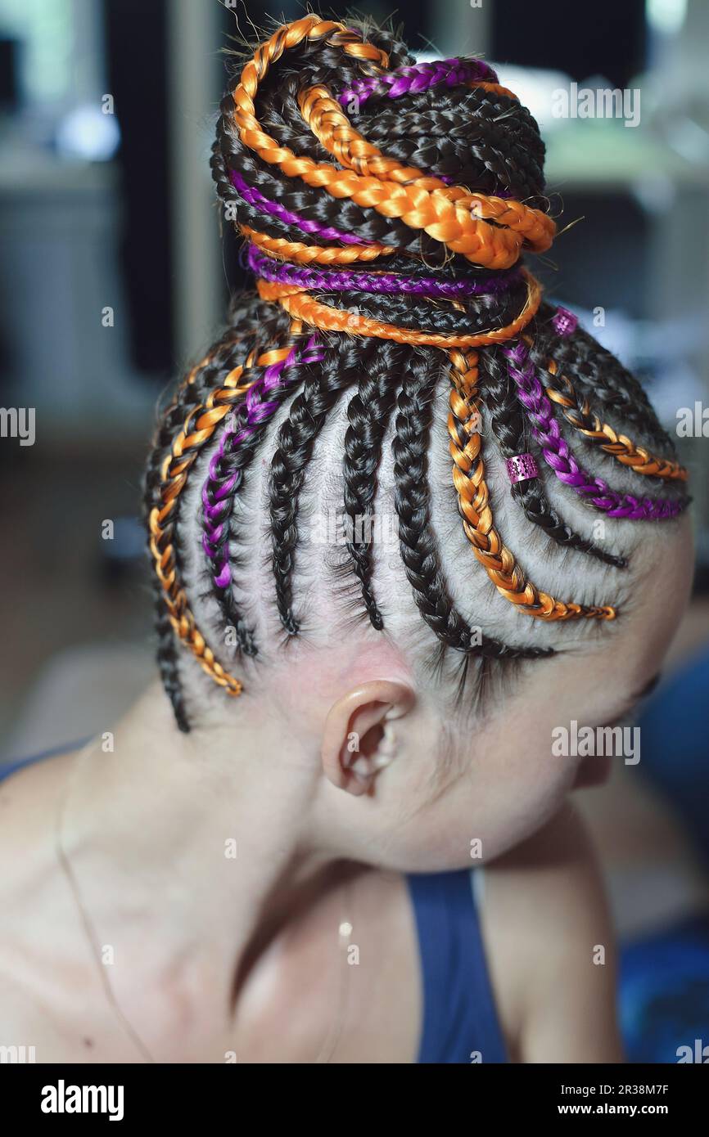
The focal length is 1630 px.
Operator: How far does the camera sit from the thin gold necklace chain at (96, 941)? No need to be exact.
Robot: 68cm.
